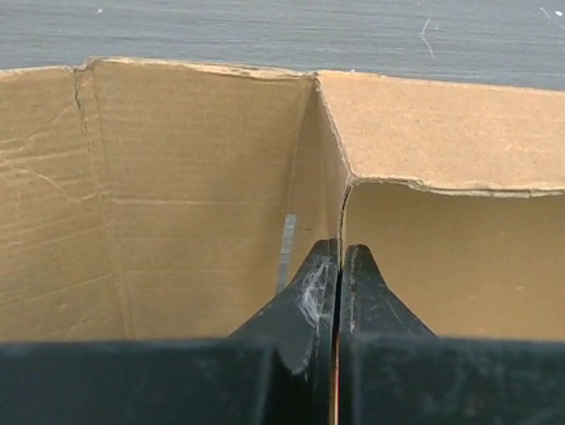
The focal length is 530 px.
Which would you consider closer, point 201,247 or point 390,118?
point 390,118

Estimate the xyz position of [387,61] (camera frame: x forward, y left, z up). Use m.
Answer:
(0.428, -0.088, 0.126)

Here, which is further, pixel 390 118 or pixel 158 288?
pixel 158 288

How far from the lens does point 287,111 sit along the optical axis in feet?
0.519

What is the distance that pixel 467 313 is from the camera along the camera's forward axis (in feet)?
0.758

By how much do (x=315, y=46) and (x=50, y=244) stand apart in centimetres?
30.6

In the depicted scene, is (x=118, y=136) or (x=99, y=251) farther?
(x=99, y=251)

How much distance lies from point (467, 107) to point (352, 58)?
29.8cm

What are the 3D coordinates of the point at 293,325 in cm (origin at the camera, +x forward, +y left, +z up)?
(9.0, -0.2, -1.9)

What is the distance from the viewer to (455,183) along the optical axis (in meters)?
0.117

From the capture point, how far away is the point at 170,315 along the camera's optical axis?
0.221 meters

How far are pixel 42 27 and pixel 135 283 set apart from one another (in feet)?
0.924

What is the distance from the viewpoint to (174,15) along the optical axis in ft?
1.393

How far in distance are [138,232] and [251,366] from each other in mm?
155

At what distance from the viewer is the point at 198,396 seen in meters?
0.034

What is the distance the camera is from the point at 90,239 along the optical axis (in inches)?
7.18

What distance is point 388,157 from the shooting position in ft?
0.400

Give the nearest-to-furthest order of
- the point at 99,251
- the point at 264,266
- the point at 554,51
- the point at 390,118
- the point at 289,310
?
the point at 289,310 → the point at 390,118 → the point at 99,251 → the point at 264,266 → the point at 554,51

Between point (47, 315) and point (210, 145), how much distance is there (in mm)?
91

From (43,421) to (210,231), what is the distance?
0.156 meters

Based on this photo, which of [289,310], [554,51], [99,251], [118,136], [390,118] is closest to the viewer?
[289,310]

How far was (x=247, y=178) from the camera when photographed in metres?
0.175

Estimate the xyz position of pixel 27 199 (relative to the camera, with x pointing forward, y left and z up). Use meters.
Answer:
(0.164, 0.075, 0.004)
